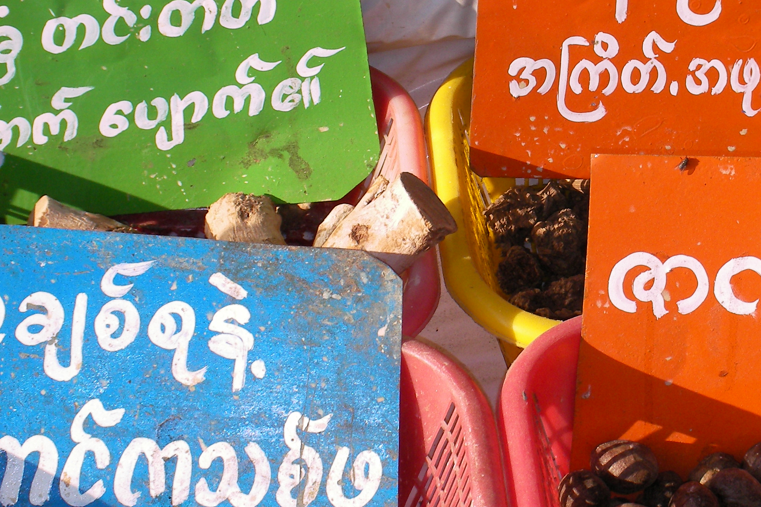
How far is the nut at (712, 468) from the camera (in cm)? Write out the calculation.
Edges: (688, 479), (733, 457)
Actual span ≈ 2.3 cm
Span in pixels = sqrt((733 - 688)^2 + (479 - 457)^2) = 50 px
Focal length ≈ 2830 px
Depth = focal length * actual span / span in pixels = 2830 * 2.3 / 50 = 130.2 cm
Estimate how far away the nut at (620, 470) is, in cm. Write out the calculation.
Edges: (590, 466), (658, 466)
Actual span ≈ 3.0 cm
Span in pixels = 658 - 590 = 68 px
Depth = focal length * actual span / span in pixels = 2830 * 3.0 / 68 = 124.9 cm
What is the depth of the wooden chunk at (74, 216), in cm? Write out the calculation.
Edges: (28, 219), (132, 228)
Actual span ≈ 5.1 cm
Span in pixels = sqrt((132 - 28)^2 + (228 - 219)^2) = 104 px
Depth = focal length * actual span / span in pixels = 2830 * 5.1 / 104 = 138.8 cm
